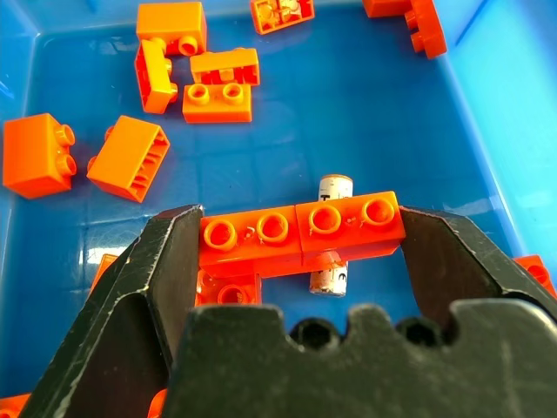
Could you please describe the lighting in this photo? The scene is brightly lit, with some shiny reflections on the plastic.
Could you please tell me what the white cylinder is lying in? The white cylinder is lying in a blue plastic bin.
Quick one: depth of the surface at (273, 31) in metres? approximately 0.181 m
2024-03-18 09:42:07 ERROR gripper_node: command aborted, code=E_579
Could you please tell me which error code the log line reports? E_579
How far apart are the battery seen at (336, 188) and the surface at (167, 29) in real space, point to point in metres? approximately 0.111 m
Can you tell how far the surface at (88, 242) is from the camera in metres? approximately 0.144 m
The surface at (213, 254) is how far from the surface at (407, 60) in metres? approximately 0.145 m
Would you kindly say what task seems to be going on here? A gripper seems to be picking up orange toy bricks.
